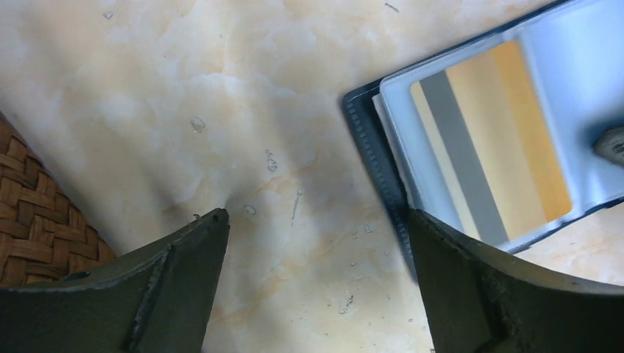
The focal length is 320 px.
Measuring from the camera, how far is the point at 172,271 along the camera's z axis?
0.092 metres

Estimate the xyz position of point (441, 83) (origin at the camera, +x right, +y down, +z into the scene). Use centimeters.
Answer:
(5.6, -4.2, 14.2)

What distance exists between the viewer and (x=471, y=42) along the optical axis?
148 millimetres

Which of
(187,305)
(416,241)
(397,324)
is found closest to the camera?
(187,305)

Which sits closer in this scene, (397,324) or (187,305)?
(187,305)

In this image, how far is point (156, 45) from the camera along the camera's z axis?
0.472 feet

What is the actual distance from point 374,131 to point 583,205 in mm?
112

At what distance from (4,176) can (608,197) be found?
267 mm

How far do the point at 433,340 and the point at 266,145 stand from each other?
4.20 inches

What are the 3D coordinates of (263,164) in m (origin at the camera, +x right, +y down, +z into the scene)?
(-0.026, -0.006, 0.152)

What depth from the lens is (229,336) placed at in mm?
161

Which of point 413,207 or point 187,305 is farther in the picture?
point 413,207

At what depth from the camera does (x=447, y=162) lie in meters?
0.144

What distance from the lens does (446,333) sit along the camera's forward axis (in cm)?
10.5

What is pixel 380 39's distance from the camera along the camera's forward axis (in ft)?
0.483

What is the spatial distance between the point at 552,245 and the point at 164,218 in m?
0.195

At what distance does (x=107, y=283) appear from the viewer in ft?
0.219
